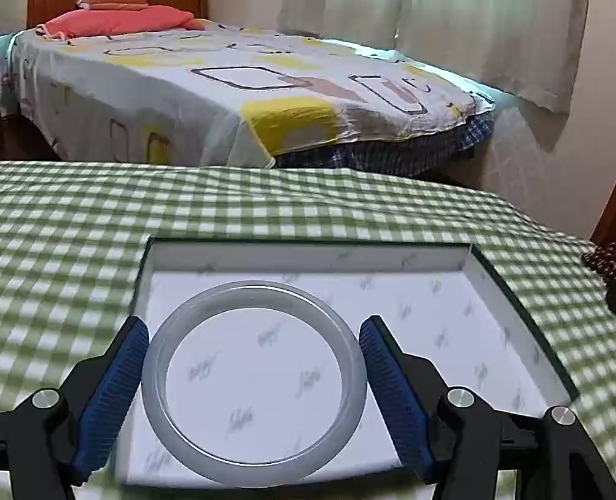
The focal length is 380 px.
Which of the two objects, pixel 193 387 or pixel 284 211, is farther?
pixel 284 211

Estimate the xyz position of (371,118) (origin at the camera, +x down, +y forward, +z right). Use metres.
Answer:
(-0.287, 0.796, 0.145)

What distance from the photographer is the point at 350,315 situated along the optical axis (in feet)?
1.046

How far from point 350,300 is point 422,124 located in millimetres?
860

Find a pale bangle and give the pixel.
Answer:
(253, 383)

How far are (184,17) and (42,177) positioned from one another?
193.4cm

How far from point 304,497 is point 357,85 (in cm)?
98.8

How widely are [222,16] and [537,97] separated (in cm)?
218.2

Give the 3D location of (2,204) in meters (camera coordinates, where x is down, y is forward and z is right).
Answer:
(-0.050, 0.342, -0.363)

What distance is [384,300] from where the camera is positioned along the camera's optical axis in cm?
34.2

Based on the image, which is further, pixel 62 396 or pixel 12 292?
pixel 12 292

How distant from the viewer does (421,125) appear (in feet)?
3.350

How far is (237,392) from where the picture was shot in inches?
9.32

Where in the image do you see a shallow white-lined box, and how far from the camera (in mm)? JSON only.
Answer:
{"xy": [518, 322], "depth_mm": 312}

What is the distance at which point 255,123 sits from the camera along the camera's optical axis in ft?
1.793

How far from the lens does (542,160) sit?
1.467 m

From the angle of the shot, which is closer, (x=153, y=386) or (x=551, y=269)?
(x=153, y=386)

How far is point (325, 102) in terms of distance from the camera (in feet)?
2.181

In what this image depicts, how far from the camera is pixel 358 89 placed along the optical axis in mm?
915

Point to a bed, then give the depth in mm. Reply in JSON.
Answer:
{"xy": [242, 96], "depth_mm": 607}
